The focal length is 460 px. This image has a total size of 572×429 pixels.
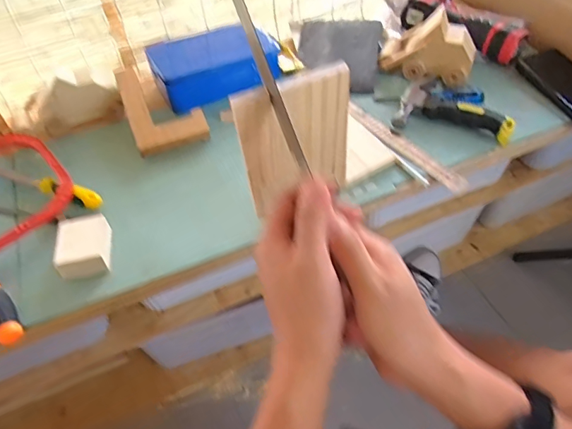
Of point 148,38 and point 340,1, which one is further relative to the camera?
point 340,1

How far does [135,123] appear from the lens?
640 mm

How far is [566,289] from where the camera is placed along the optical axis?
1.05m

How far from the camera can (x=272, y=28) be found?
0.81 m

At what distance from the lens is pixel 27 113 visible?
688 mm

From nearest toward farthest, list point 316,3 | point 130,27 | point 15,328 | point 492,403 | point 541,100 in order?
point 492,403, point 15,328, point 541,100, point 130,27, point 316,3

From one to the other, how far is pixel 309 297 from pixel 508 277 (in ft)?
3.02

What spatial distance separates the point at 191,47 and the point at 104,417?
733 millimetres

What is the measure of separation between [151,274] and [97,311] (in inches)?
2.71

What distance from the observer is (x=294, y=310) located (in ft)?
1.02

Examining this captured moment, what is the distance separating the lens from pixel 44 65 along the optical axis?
0.72 meters

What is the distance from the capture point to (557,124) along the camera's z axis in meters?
0.66

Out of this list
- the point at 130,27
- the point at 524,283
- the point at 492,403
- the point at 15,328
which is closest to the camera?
the point at 492,403

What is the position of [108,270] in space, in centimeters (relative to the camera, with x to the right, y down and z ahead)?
(-19.9, 6.3, 51.6)

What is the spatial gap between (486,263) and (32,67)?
1012 millimetres

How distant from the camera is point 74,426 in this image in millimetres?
914

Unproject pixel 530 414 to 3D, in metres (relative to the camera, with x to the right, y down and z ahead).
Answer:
(0.160, 0.131, 0.302)

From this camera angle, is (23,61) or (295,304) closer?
(295,304)

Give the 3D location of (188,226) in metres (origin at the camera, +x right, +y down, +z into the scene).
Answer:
(-0.118, 0.014, 0.559)

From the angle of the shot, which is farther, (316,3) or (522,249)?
(522,249)

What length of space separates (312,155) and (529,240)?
0.88 metres

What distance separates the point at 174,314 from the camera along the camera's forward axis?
787 millimetres

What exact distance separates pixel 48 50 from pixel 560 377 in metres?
0.83
